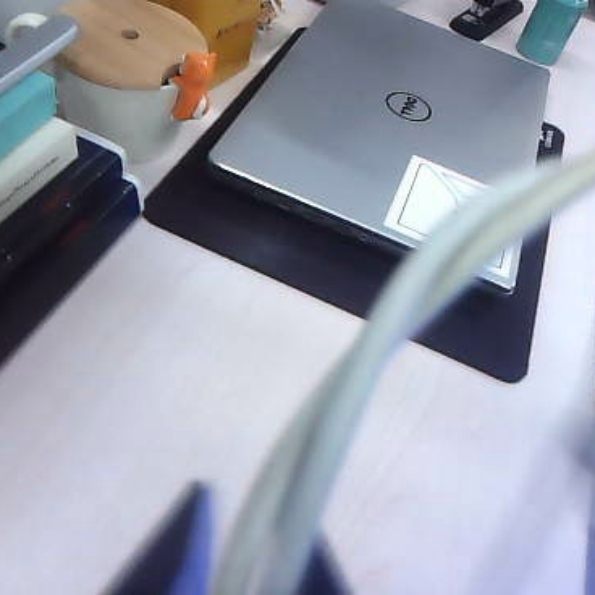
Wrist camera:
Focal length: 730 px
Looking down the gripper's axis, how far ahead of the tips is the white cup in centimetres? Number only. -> 38.0
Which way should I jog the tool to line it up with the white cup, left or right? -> left
